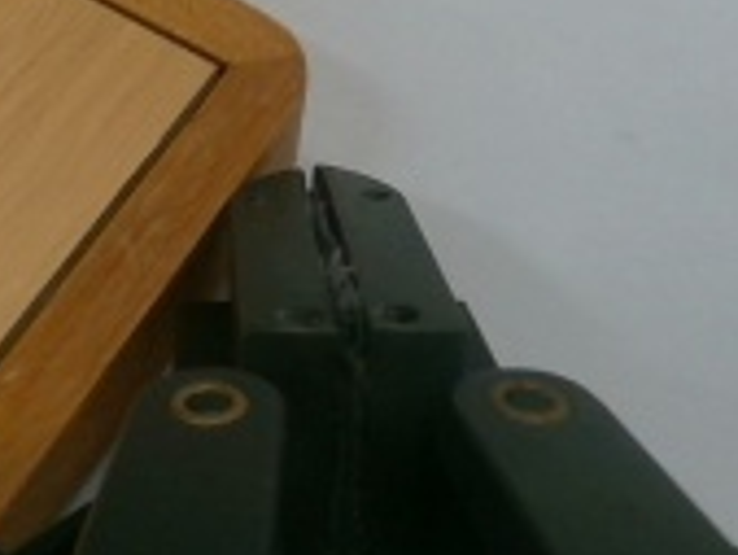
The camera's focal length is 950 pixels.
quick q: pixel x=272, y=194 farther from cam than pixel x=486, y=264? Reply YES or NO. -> NO
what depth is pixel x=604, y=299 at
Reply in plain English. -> The depth of pixel x=604, y=299 is 0.121 m.
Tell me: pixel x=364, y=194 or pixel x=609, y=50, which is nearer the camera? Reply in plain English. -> In the comparison between pixel x=364, y=194 and pixel x=609, y=50, the closer to the camera is pixel x=364, y=194.
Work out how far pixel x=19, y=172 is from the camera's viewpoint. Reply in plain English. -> Measured from the camera, pixel x=19, y=172 is 0.093 m away.
